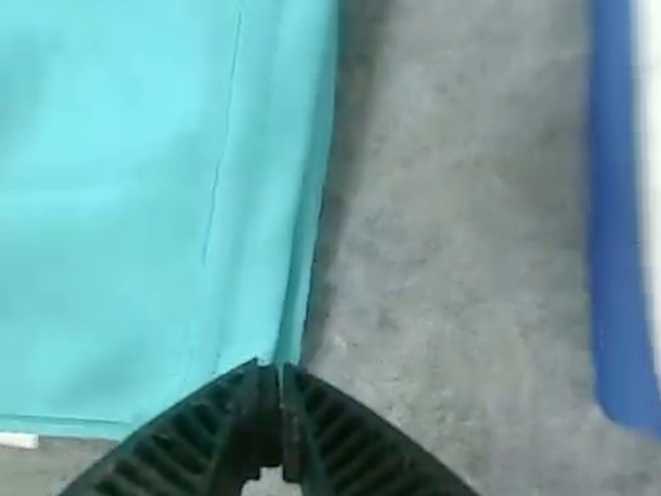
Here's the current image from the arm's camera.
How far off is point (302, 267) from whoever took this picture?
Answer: Around 177 mm
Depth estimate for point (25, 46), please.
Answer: Around 170 mm
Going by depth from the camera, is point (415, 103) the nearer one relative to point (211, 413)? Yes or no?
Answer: No
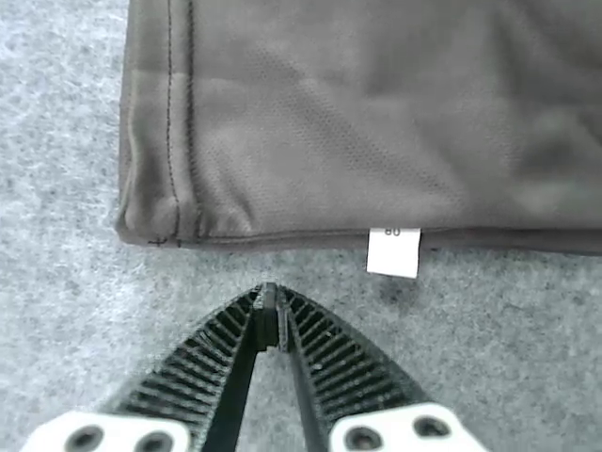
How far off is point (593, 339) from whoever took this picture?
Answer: Around 134 mm
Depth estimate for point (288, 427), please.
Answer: Around 132 mm
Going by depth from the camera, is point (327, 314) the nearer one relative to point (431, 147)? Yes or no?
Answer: Yes
